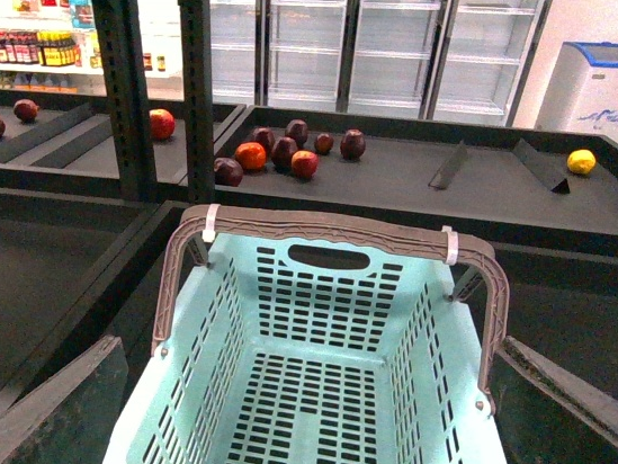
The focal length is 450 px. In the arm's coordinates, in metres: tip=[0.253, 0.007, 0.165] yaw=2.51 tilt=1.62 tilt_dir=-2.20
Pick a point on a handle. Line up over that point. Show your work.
Handle: pixel (313, 226)
Where the gripper would land: below the picture
Offset right in the picture ≈ 0.035 m
Offset up in the picture ≈ 0.259 m
Picture right, in the arm's axes = (cos(yaw), sin(yaw)) = (cos(2.51), sin(2.51)) = (-0.807, 0.590)
Picture up, in the arm's axes = (-sin(yaw), cos(yaw)) = (-0.590, -0.807)
Move = offset right × picture right + offset up × picture up = 0.035 × (-0.807, 0.590) + 0.259 × (-0.590, -0.807) = (-0.181, -0.188) m
New position = tip + move = (0.253, 0.007) + (-0.181, -0.188) = (0.072, -0.181) m
Distance to move = √((-0.181)² + (-0.188)²) = 0.261 m
Lined up before the move (within 0.02 m)? 0.261 ≥ 0.02, so no
